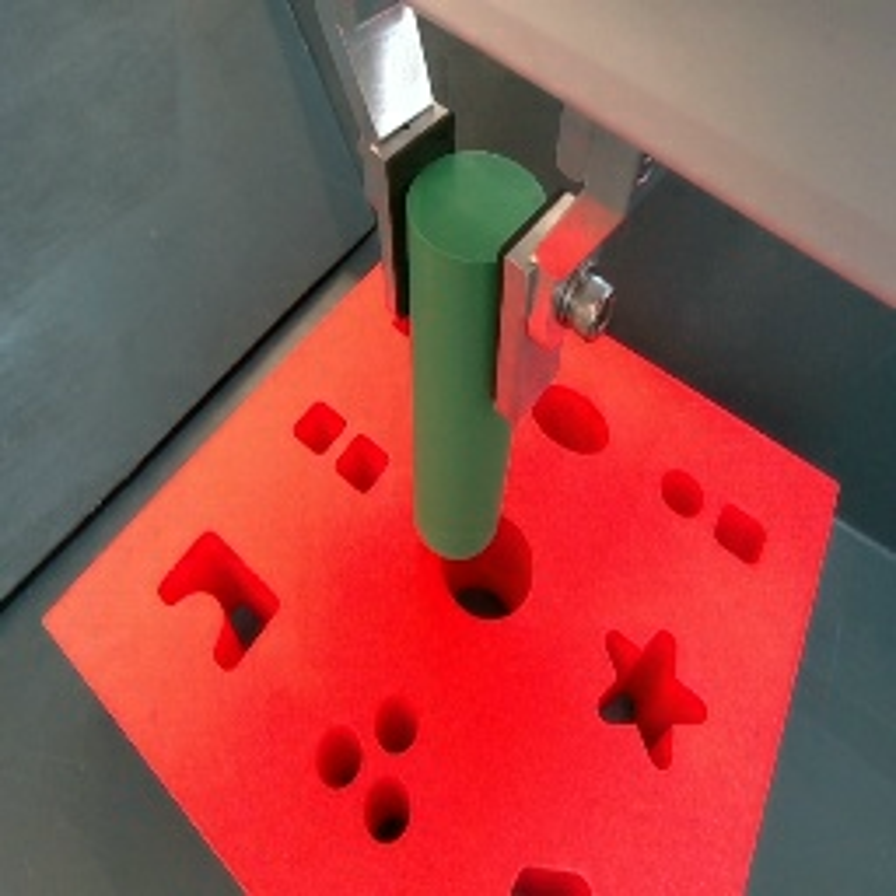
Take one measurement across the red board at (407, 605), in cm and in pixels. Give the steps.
Physical span ≈ 24.9 cm
Edges: (120, 536), (787, 697)
Span in the image = √((787 − 120)² + (697 − 536)²) = 686 px
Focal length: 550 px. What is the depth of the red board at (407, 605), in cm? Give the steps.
Distance from the camera = focal length × physical span ÷ span in the image = 550 × 24.9 ÷ 686 = 20.0 cm
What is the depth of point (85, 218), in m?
0.277
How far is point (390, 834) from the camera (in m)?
0.185
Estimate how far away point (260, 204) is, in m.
0.332
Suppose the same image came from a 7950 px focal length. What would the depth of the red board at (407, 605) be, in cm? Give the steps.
Distance from the camera = focal length × physical span ÷ span in the image = 7950 × 24.9 ÷ 686 = 288.6 cm
